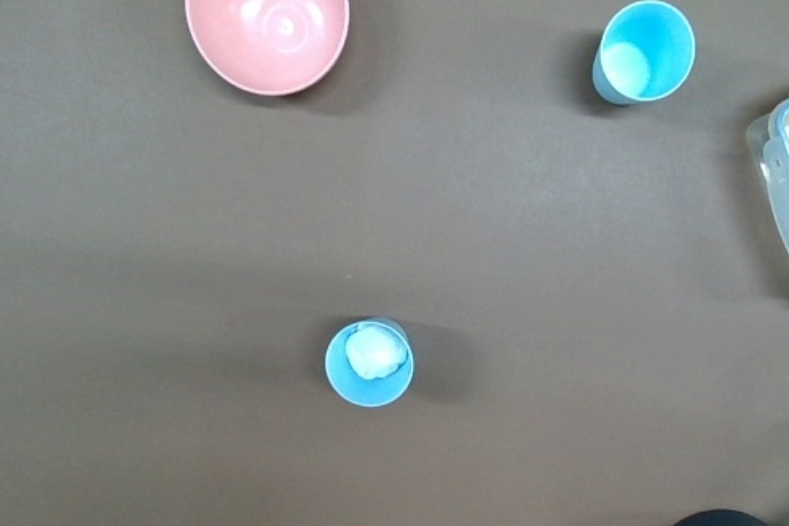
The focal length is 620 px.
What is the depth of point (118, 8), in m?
0.56
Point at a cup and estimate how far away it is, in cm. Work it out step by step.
Position in the image: (370, 362)
Edges: (328, 374), (411, 353)
Span in the image = sqrt((411 - 328)^2 + (374 - 353)^2) = 86 px
True span: about 8.1 cm
Depth = focal length * true span / span in the image = 620 * 8.1 / 86 = 58.4 cm
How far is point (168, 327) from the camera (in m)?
0.62
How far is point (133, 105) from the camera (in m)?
0.57
